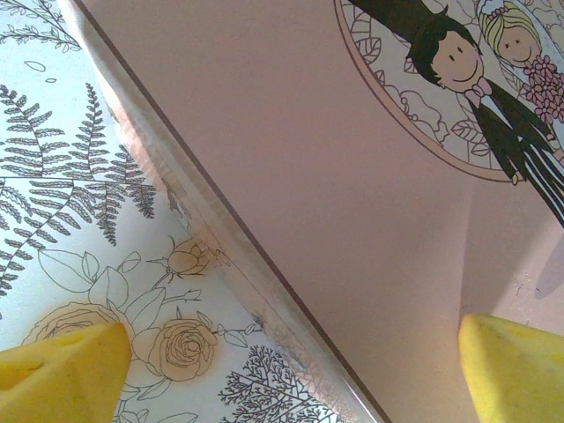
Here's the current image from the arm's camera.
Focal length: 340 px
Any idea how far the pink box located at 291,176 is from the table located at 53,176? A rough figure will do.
12 centimetres

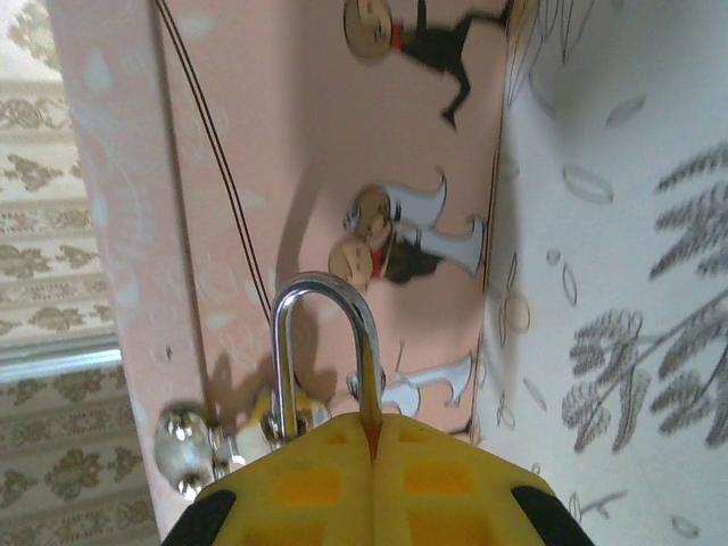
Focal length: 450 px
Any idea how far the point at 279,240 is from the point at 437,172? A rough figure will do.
4 centimetres

